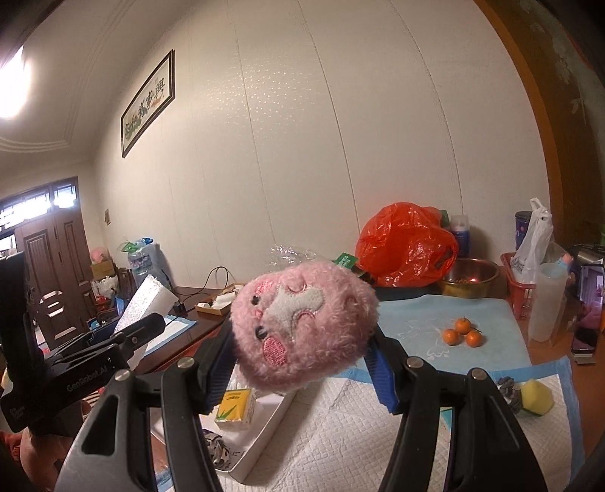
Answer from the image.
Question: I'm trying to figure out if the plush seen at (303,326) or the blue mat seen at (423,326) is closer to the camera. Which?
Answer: the plush

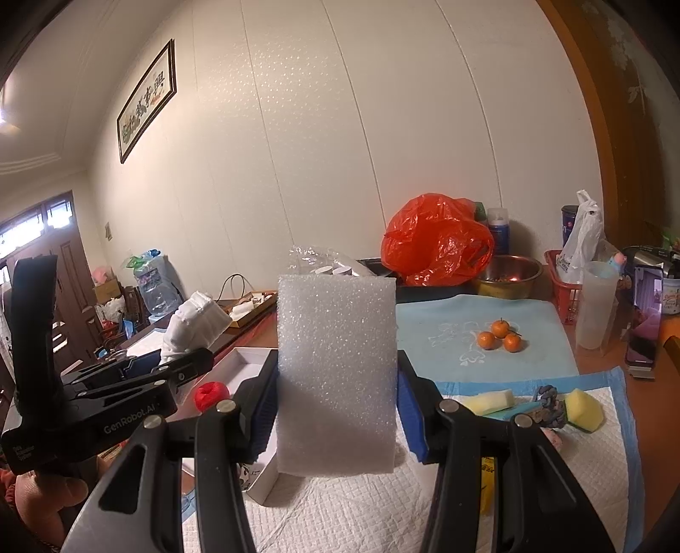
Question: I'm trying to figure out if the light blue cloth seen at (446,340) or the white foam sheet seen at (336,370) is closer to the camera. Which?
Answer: the white foam sheet

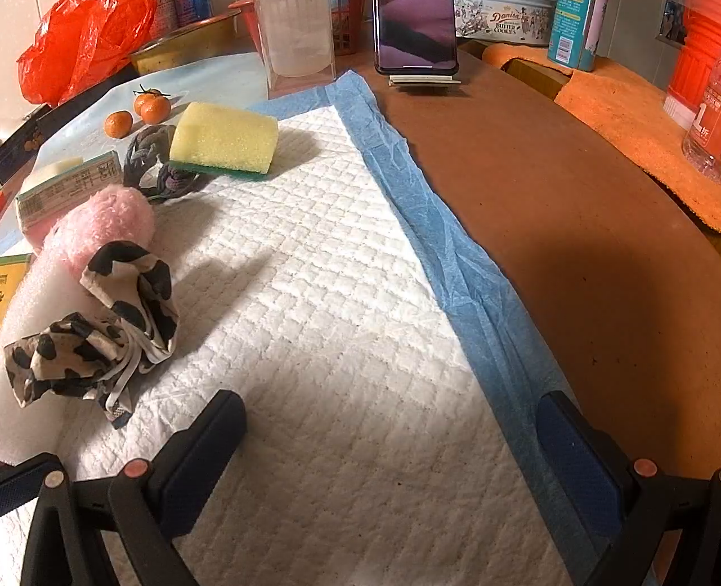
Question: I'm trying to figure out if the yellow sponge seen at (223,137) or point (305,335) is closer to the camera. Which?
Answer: point (305,335)

